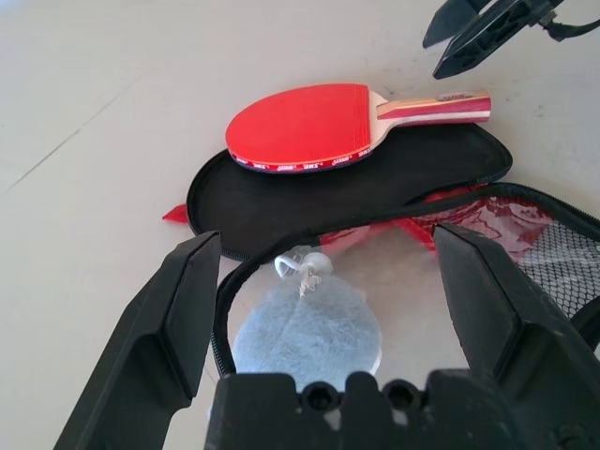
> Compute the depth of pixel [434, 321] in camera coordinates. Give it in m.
~0.247 meters
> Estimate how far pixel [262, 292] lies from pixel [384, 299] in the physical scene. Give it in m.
~0.089 meters
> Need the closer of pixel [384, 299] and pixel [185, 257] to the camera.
pixel [185, 257]
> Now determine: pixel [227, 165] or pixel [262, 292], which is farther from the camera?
pixel [227, 165]
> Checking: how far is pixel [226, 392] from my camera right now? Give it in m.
~0.062 meters
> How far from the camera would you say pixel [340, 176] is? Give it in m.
~0.327 meters
